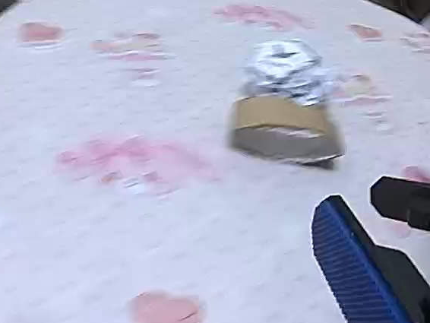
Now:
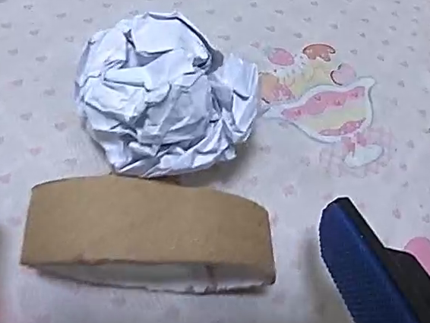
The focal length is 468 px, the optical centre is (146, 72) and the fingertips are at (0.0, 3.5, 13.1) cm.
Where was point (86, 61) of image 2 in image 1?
[253, 56]
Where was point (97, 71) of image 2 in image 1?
[259, 59]
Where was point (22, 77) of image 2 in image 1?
[209, 66]
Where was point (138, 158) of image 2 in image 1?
[281, 97]
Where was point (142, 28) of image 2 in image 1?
[281, 44]
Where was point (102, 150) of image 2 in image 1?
[262, 93]
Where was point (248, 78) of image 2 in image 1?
[330, 76]
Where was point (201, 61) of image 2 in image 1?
[313, 59]
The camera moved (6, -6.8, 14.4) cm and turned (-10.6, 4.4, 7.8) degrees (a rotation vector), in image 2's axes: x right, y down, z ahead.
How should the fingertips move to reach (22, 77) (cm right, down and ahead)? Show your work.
In image 1: (209, 66)
Lens distortion: small
Without the rotation = (209, 66) rotated by (10.6, -4.4, -7.8) degrees = (166, -27)
Disparity in x = 166 - 22 = 144 px
Pixels from centre = 166 - 146 = 20 px
Depth = (focal length * move right - pixels from centre * move ahead) / disparity = (468 * 6 - 20 * 14.4) / 144 = (2808 - 288) / 144 = 2520 / 144 = 17.5 cm
Right of the camera ≈ -4.8 cm
Down from the camera ≈ 0.2 cm
Offset = (right, down, depth) - fingertips = (-4.8, 0.2, 17.5) - (0.0, 3.5, 13.1) = (-4.8, -3.3, 4.4) cm
Would closing now pinch that exact spot? no
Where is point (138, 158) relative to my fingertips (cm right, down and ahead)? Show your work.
In image 1: (281, 97)
Lens distortion: small
Without the rotation = (281, 97) rotated by (10.6, -4.4, -7.8) degrees = (240, -5)
Disparity in y = -5 - 158 = -163 px
Pixels from centre = -5 - 72 = -77 px
Depth = (focal length * move down - pixels from centre * move ahead) / disparity = (468 * (-6.8) - (-77) * 14.4) / (-163) = (-3182.4 - (-1108.8)) / (-163) = -2073.6 / (-163) = 12.7 cm
Right of the camera = (x - centre x) * depth / focal length = (138 - 146) * 12.7 / 468 = -0.2 cm
Down from the camera = (y - centre y) * depth / focal length = (158 - 72) * 12.7 / 468 = 2.3 cm
Offset = (right, down, depth) - fingertips = (-0.2, 2.3, 12.7) - (0.0, 3.5, 13.1) = (-0.2, -1.2, -0.4) cm
Would closing now pinch that exact spot? maybe
